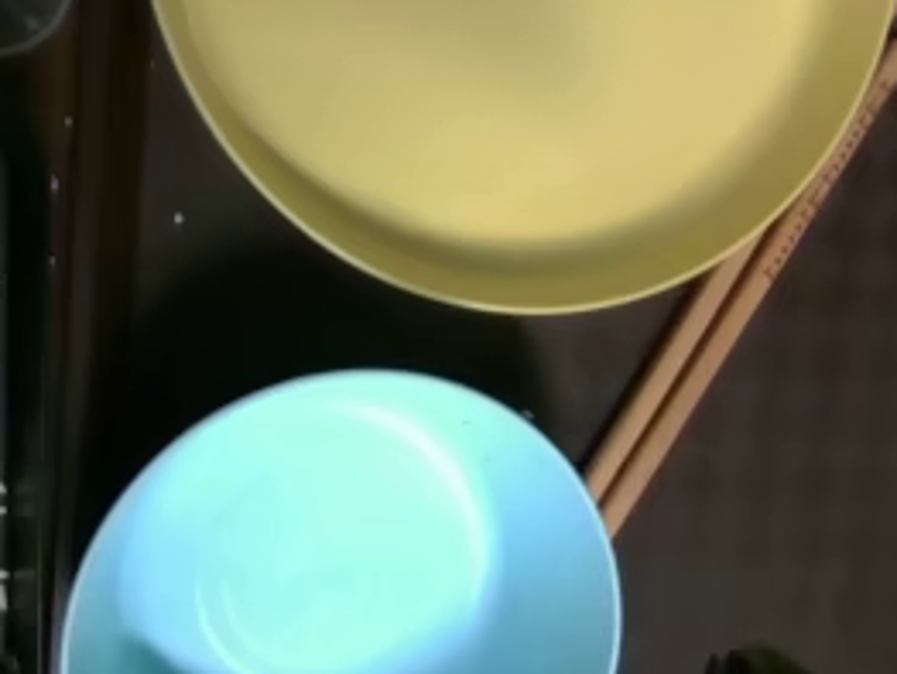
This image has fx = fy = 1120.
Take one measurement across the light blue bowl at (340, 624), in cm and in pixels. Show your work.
True size ≈ 11.8 cm
Opposite edges: (63, 646), (617, 646)
Apparent size = 617 − 63 = 554 px
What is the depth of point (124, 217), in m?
0.253
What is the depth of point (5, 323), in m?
0.250
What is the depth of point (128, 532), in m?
0.248
